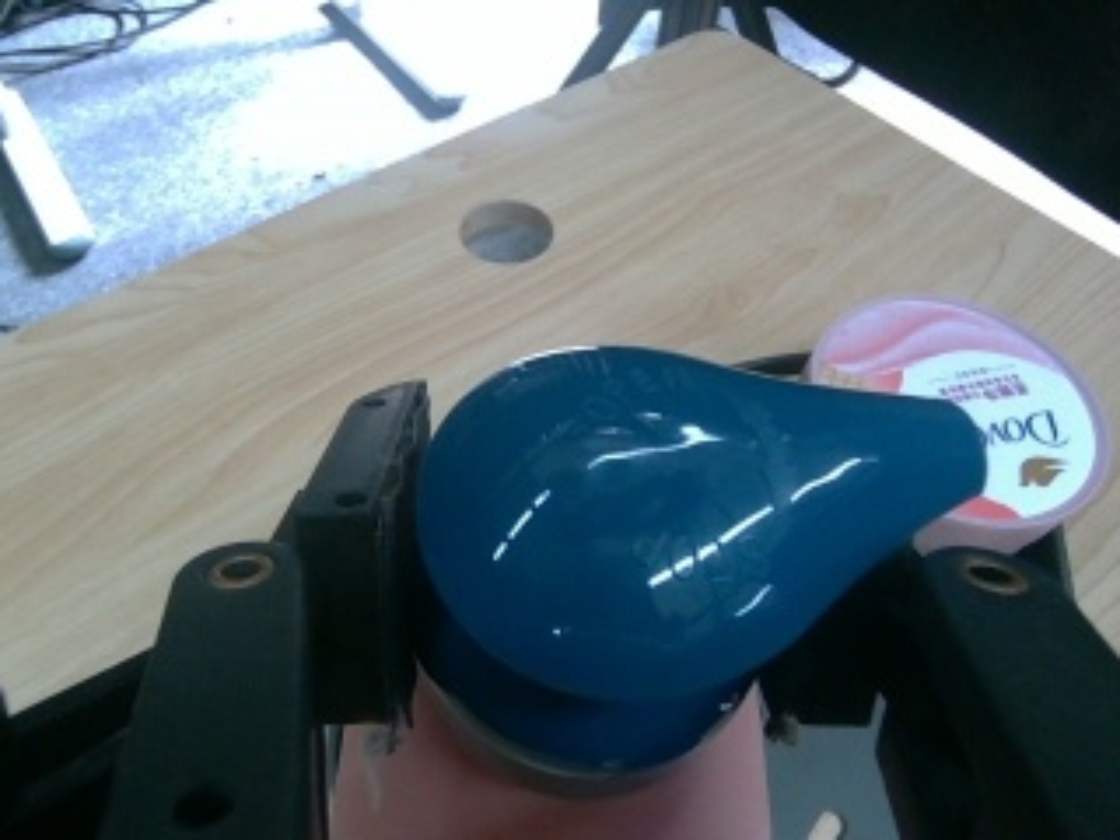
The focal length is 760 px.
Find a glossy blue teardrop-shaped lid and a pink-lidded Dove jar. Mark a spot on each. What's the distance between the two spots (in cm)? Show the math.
Glossy blue teardrop-shaped lid: at (666, 495), depth ≈ 7.2 cm
Pink-lidded Dove jar: at (929, 348), depth ≈ 26.5 cm
Difference across the image ≈ 13.8 cm
Depth difference = 26.5 - 7.2 = 19.3 cm
Straight-line distance = √(difference across the image² + depth difference²) = √(13.8² + 19.3²) = 23.7 cm
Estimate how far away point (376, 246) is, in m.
0.399
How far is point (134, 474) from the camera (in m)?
0.319
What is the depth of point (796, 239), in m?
0.402
